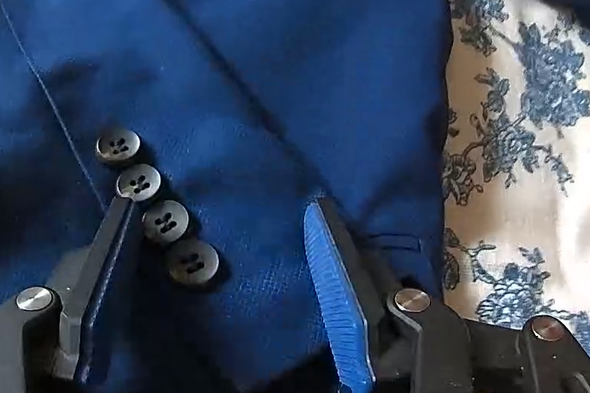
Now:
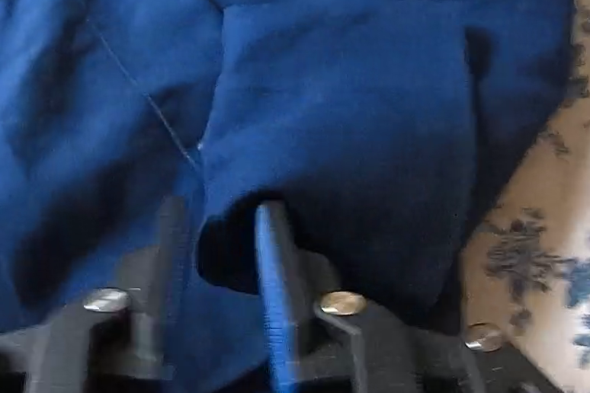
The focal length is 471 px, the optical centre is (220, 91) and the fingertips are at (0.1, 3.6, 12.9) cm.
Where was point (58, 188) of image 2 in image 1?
out of view
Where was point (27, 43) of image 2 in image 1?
out of view
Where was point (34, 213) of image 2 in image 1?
out of view
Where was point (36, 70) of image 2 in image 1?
out of view
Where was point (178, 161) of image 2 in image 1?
[64, 161]
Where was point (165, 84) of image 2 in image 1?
[64, 60]
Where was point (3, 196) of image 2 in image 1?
out of view
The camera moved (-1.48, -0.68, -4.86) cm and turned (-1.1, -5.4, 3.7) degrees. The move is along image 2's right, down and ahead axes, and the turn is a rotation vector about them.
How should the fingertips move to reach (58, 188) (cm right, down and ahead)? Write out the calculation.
In image 1: out of view, so can't triangulate
Depth ≈ 17.0 cm
Right of the camera ≈ -6.2 cm
Down from the camera ≈ 3.7 cm
From the fingertips = (right, down, depth) − fingertips = (-6.2, 3.7, 17.0) − (0.1, 3.6, 12.9) = (-6.3, 0.1, 4.1) cm
Would closing now pinch that exact spot? no
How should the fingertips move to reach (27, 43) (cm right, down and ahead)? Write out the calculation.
In image 1: out of view, so can't triangulate
Depth ≈ 21.8 cm
Right of the camera ≈ -9.5 cm
Down from the camera ≈ -2.4 cm
From the fingertips = (right, down, depth) − fingertips = (-9.5, -2.4, 21.8) − (0.1, 3.6, 12.9) = (-9.6, -6.0, 8.9) cm
Would closing now pinch that exact spot? no
